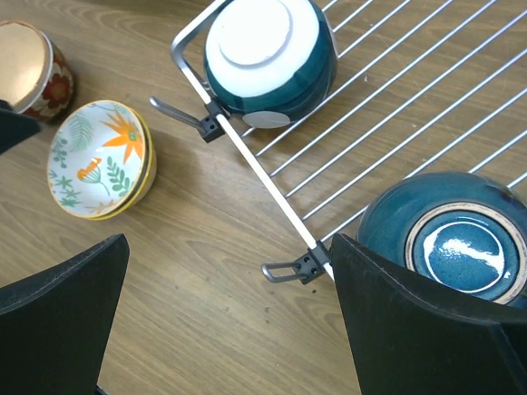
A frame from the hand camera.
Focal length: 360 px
Q: Please work out how wide the teal bowl at (272, 89) is.
A: 4.1 inches
Q: How far off is the tan bowl at (14, 64) from whoever took this picture?
A: 16.1 inches
Q: Looking at this photo, what's the depth of the floral bowl at (101, 160)?
A: 15.9 inches
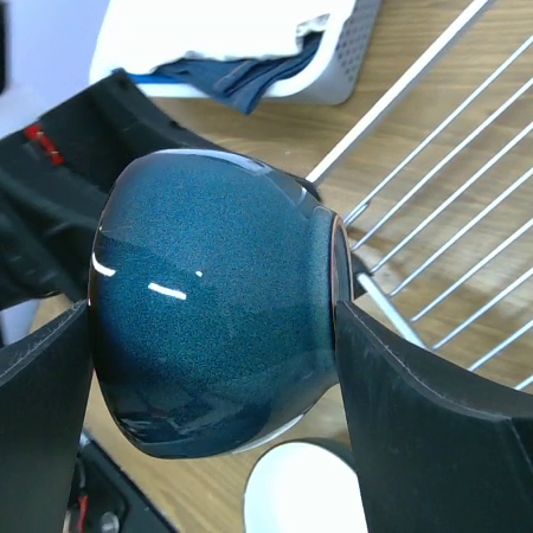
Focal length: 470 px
Q: Please work out how wide the dark teal glazed ceramic bowl is.
A: 2.9 inches
Q: How far off is the dark teal glazed ceramic bowl from whoever took this picture?
A: 5.1 inches
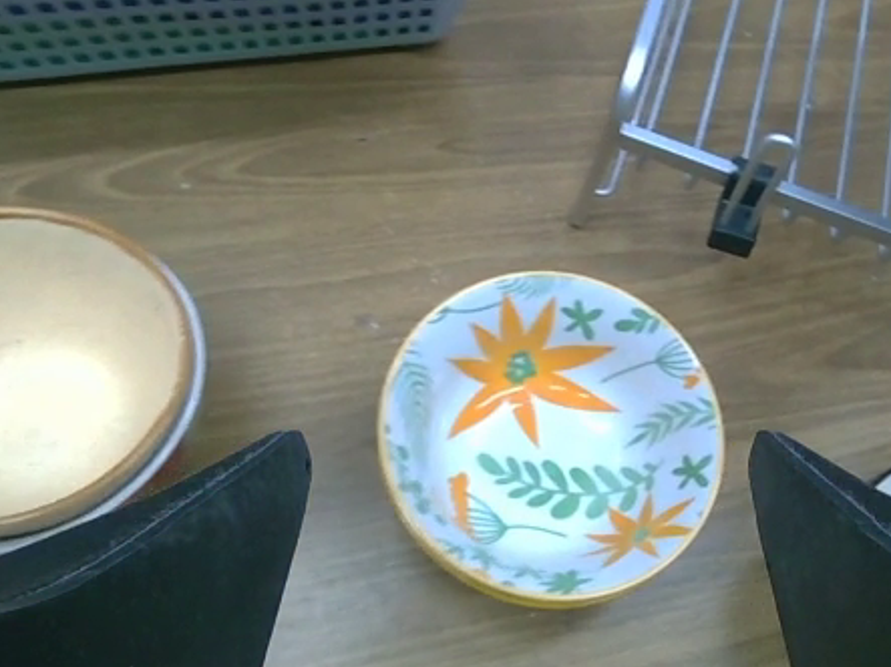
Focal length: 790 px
Q: Please work out how wide the floral bowl at (552, 436) is.
A: 4.7 inches
Q: How far off is the floral bowl at (552, 436) from whoever took this picture?
A: 12.5 inches
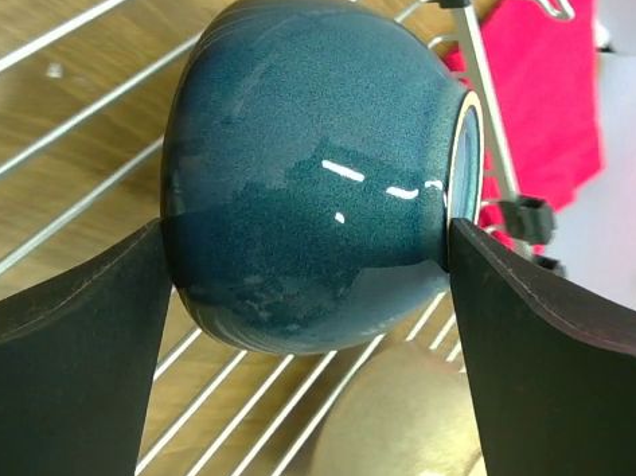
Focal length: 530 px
Q: How far off is the dark teal glazed ceramic bowl at (322, 159) from whoever took this picture?
A: 5.0 inches
